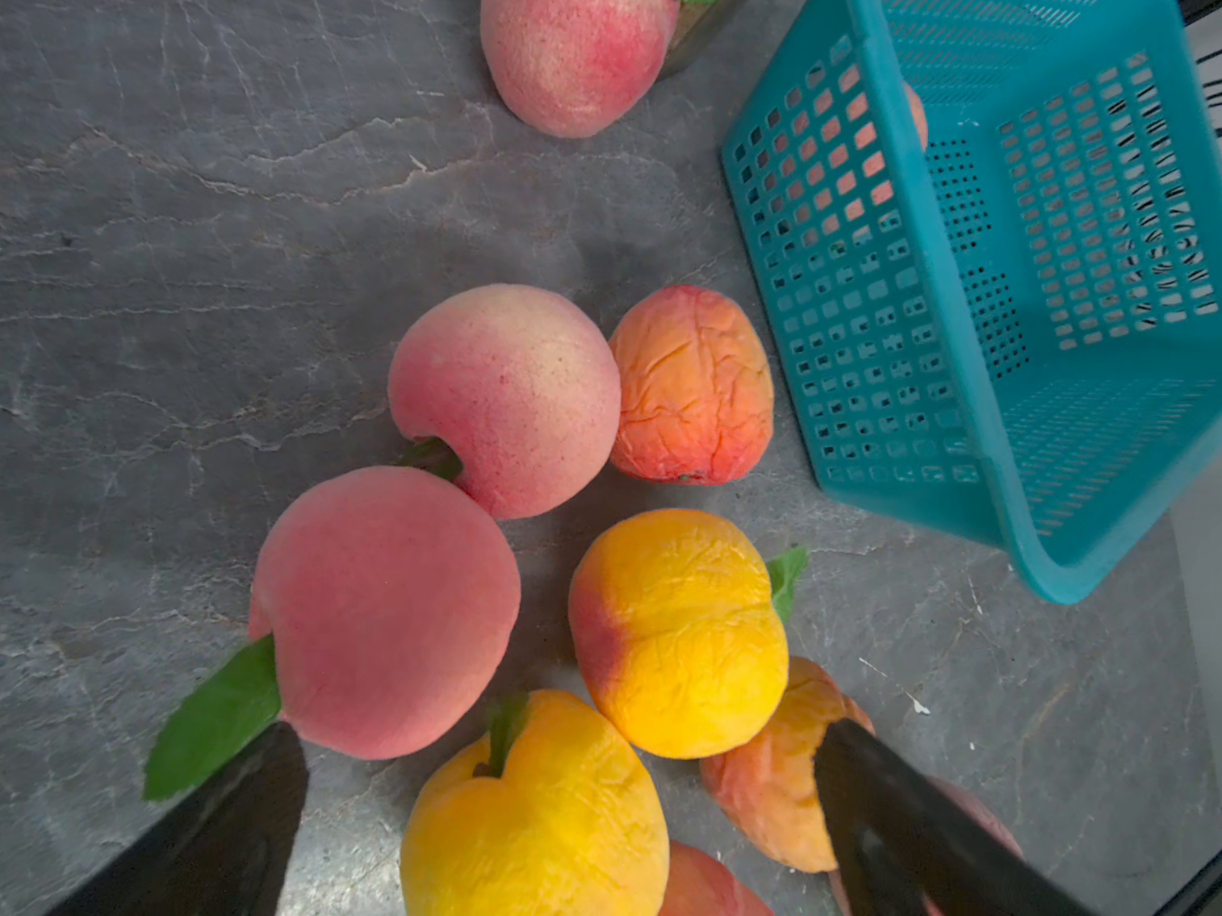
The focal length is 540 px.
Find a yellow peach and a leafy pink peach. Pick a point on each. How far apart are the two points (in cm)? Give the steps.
Yellow peach: pixel (536, 812), depth ≈ 14.2 cm
Leafy pink peach: pixel (384, 610), depth ≈ 12.4 cm
Offset in the image plane ≈ 6.5 cm
Depth offset = 14.2 - 12.4 = 1.8 cm
Total distance = √(offset in the image plane² + depth offset²) = √(6.5² + 1.8²) = 6.7 cm
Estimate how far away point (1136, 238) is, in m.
0.37
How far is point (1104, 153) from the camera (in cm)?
37.2
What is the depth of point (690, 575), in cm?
17.2
